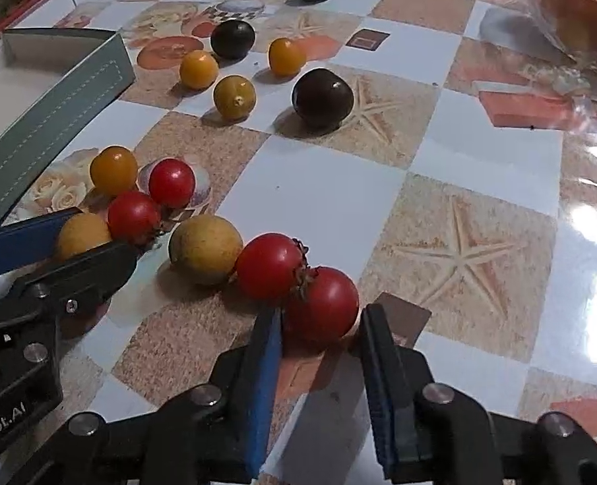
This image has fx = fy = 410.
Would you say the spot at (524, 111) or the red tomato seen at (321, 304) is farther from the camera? The spot at (524, 111).
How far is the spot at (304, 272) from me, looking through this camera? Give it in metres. 0.120 m.
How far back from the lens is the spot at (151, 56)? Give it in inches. 9.6 in.
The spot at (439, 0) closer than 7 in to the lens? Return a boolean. False
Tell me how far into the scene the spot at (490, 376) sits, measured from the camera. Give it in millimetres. 113 mm.
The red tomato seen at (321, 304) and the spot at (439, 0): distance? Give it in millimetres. 247 mm.
